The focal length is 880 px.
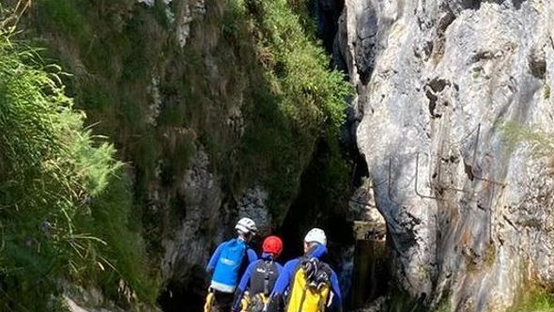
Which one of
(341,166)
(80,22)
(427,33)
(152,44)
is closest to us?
(80,22)

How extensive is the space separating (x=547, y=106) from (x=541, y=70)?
1.03 meters

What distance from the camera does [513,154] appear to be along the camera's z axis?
16568 millimetres

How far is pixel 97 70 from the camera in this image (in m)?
13.2

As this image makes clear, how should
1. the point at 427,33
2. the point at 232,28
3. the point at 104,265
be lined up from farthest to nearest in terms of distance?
the point at 427,33 > the point at 232,28 > the point at 104,265

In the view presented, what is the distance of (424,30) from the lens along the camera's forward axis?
73.2ft

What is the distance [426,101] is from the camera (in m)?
22.5

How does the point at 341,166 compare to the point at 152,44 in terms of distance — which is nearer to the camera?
the point at 152,44

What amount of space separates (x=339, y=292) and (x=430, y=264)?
1438 cm

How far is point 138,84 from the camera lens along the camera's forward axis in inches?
573

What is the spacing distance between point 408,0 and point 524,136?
9.29 metres

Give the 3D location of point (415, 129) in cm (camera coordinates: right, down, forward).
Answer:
(370, -72, 2332)

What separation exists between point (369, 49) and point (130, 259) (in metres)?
17.4

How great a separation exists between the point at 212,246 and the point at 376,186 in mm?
7532

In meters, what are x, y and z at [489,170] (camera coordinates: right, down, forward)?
(4.31, 0.30, 17.61)

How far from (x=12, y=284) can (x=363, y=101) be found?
74.6ft

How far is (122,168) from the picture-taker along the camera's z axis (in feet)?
40.3

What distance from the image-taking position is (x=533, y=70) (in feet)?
56.0

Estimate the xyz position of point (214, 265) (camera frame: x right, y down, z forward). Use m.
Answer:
(-0.65, 1.14, 9.17)

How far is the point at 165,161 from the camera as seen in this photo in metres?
15.9

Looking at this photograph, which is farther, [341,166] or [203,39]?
[341,166]

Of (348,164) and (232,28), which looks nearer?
(232,28)

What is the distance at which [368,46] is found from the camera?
27085 millimetres
